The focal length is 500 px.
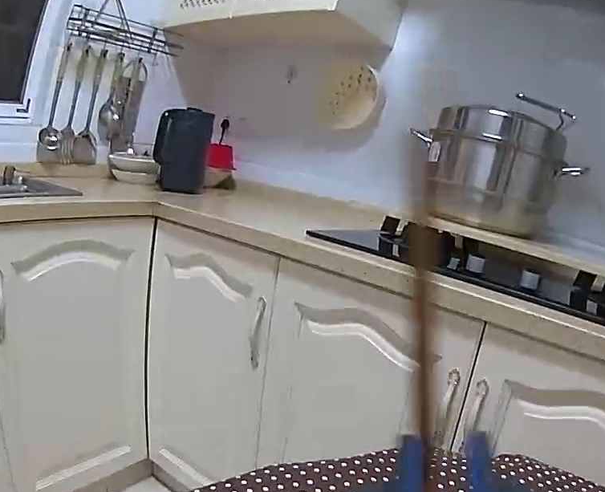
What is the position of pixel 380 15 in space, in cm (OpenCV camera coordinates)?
(18.7, -68.0, 133.4)

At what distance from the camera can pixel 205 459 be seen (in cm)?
113.6

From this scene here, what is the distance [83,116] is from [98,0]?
0.389 metres

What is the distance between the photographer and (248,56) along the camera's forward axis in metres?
1.789

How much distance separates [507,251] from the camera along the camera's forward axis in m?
0.822

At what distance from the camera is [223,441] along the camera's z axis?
108.1 cm

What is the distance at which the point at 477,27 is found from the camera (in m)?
1.273

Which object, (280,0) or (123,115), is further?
(123,115)

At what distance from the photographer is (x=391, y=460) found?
382 mm

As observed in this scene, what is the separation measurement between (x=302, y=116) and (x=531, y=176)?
3.015ft

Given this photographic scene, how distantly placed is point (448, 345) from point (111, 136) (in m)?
1.350

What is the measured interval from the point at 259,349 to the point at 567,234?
0.810 metres

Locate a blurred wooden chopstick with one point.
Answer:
(423, 351)

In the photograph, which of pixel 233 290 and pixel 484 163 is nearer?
pixel 484 163

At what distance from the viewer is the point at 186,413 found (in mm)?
1155

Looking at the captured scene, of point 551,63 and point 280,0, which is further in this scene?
point 280,0

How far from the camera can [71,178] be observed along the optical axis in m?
1.372

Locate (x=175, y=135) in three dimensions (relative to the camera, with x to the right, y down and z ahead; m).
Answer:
(-0.368, -0.314, 1.346)
